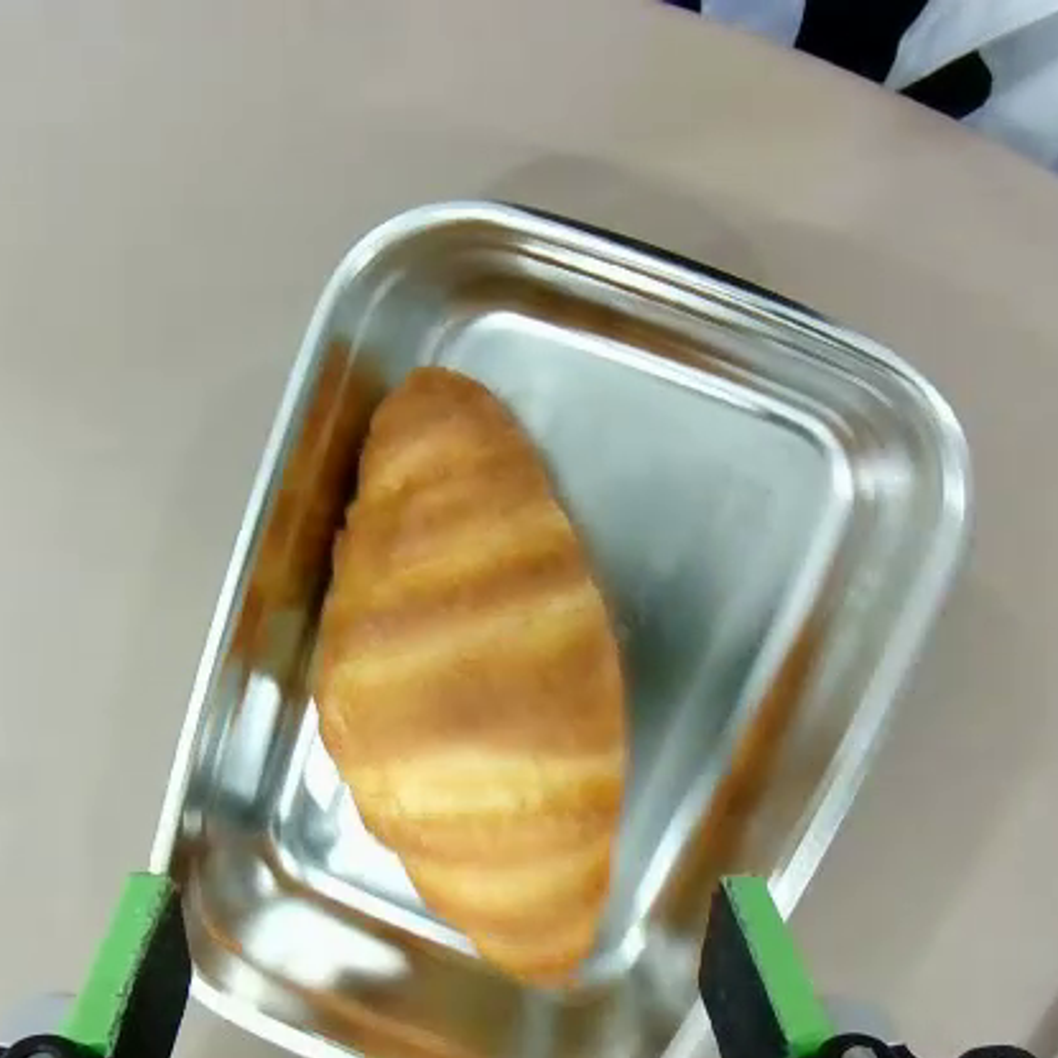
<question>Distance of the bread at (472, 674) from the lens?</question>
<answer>183mm</answer>
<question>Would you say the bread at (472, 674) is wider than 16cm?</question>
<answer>no</answer>
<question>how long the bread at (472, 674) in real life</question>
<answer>126mm</answer>
